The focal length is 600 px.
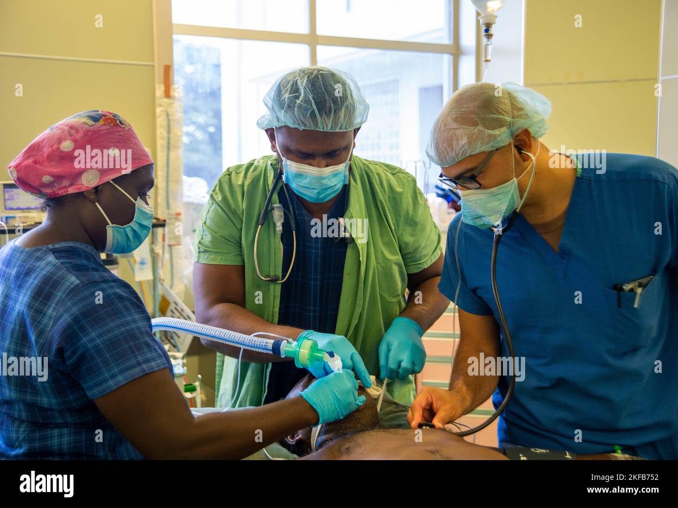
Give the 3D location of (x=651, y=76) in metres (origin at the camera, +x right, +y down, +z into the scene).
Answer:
(1.79, -1.02, 3.43)

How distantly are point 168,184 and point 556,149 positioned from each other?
2.32 metres

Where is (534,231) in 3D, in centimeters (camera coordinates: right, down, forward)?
(48, -5, 147)

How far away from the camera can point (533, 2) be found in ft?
11.8

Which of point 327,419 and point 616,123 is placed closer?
point 327,419

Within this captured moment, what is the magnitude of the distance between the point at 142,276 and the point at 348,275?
67.6 inches

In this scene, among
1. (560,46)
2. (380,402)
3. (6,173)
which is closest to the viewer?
(380,402)

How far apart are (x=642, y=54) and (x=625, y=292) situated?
2690 mm

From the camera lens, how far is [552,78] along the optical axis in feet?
11.9

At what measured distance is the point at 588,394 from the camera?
1.37 meters

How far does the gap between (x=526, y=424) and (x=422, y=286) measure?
0.58 metres

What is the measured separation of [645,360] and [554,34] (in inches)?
111

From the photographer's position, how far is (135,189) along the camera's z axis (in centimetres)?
130

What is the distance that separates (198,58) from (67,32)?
77cm

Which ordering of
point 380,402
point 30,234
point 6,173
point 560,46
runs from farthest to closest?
point 560,46
point 6,173
point 380,402
point 30,234

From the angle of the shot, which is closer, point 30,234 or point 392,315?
point 30,234

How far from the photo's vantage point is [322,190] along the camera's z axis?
1.74 metres

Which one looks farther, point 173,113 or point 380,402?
point 173,113

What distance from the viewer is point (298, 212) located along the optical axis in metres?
1.80

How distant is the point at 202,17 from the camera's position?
12.0 feet

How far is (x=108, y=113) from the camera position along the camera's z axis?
4.35 feet

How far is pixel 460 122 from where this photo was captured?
1.39 meters

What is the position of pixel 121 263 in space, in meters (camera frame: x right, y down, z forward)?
(-1.20, 0.05, 3.29)
